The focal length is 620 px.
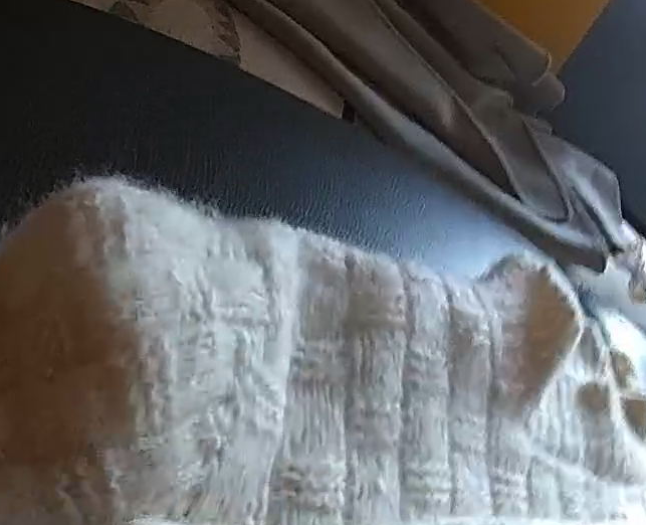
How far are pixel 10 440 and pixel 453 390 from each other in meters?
0.128

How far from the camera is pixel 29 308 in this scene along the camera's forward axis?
122mm

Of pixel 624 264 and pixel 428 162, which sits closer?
pixel 428 162

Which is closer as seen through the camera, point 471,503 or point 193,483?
point 193,483

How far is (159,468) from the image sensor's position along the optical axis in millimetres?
118

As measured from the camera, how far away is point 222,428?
0.433ft

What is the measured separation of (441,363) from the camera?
0.608 feet

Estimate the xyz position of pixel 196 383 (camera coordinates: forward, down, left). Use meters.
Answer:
(0.130, 0.026, 0.027)

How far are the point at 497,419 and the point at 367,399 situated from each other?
0.056 metres

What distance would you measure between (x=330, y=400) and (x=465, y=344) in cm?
5.6

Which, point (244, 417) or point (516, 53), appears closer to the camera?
point (244, 417)

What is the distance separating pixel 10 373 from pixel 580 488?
20.5 cm

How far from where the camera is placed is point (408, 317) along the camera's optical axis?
0.182m

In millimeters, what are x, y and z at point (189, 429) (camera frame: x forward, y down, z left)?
(125, 35, 28)

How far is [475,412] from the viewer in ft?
0.620

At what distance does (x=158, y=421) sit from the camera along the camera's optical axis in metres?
0.120

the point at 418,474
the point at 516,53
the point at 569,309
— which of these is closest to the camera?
the point at 418,474

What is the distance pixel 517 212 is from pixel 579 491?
45.6cm

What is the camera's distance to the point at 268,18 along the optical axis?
567mm

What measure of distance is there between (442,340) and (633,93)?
2.951 ft

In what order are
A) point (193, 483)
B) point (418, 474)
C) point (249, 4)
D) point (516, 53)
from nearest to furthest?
1. point (193, 483)
2. point (418, 474)
3. point (249, 4)
4. point (516, 53)

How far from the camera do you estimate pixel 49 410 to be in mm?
115

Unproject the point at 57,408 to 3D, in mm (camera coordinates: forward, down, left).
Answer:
(115, 29, 54)
